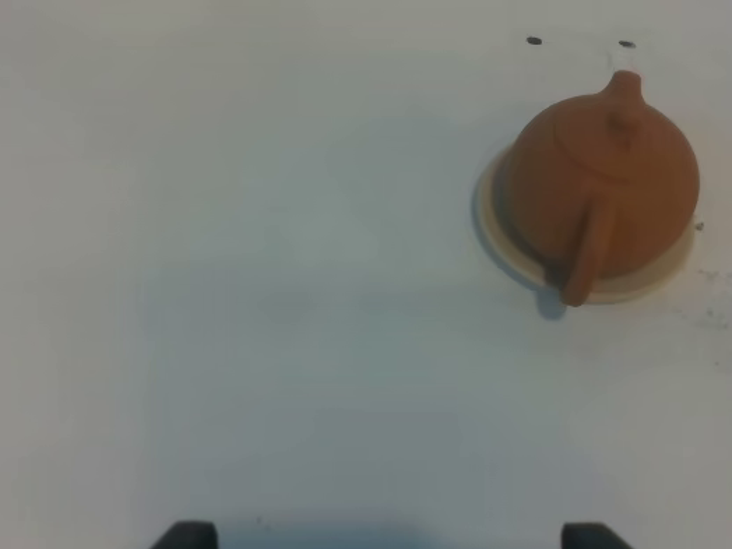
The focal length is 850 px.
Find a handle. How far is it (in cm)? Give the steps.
Position in the image: (599, 215)
Edges: (573, 305), (607, 200)
Size in the image = √((607 − 573)² + (305 − 200)²) = 110 px
True size ≈ 4.8 cm
Depth = focal length × true size / size in the image = 850 × 4.8 / 110 = 37.1 cm
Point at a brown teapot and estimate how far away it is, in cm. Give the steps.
Position in the image: (599, 173)
Edges: (523, 243), (675, 126)
Size in the image = √((675 − 523)² + (243 − 126)²) = 192 px
True size ≈ 8.5 cm
Depth = focal length × true size / size in the image = 850 × 8.5 / 192 = 37.6 cm
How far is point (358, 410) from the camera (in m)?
0.366
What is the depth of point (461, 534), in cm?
34.0
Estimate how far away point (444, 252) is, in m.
0.411
